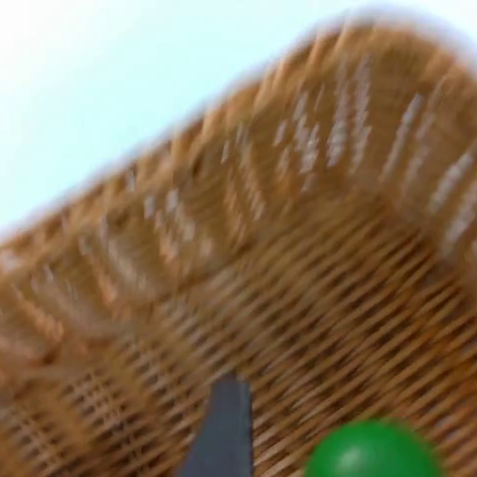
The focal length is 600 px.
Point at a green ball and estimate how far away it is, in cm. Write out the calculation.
Location: (369, 447)
Edge pixels: (315, 449), (429, 449)
Span in the image = 429 − 315 = 114 px
Real span ≈ 3.9 cm
Depth = focal length × real span / span in the image = 600 × 3.9 / 114 = 20.5 cm
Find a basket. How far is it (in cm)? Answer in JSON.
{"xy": [316, 243], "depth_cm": 23.5}
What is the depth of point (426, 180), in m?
0.221
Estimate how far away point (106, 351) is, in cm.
22.3
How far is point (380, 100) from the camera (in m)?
0.210
